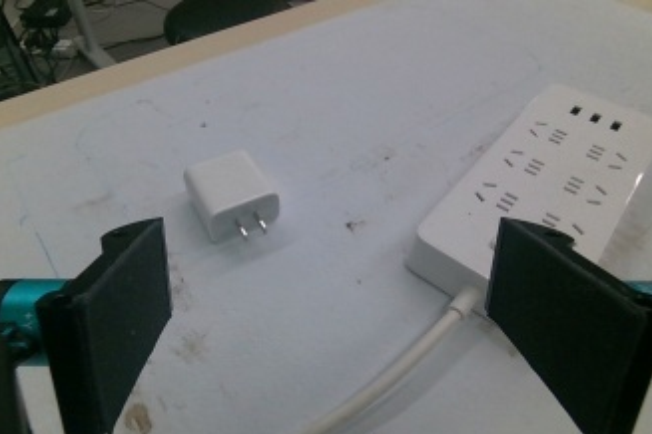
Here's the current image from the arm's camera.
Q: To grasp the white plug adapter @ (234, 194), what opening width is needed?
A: 4.8 cm
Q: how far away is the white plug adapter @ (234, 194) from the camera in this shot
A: 26.6 cm
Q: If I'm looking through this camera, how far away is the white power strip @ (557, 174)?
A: 27.5 cm
